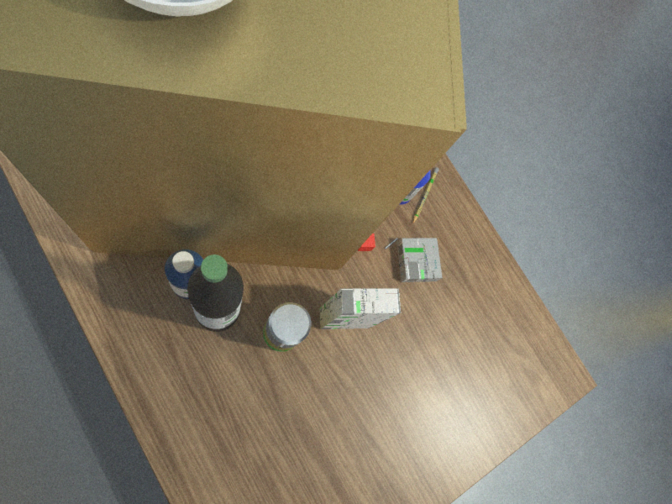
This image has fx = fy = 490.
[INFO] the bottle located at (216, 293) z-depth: 634 millimetres.
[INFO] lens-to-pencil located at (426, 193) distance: 1002 millimetres.
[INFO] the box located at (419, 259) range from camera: 932 millimetres.
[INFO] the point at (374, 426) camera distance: 858 millimetres.
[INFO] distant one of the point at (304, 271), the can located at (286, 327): The point at (304, 271).
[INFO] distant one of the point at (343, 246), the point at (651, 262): The point at (651, 262).
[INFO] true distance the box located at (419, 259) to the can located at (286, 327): 312 millimetres.
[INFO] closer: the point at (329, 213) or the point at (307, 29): The point at (307, 29).
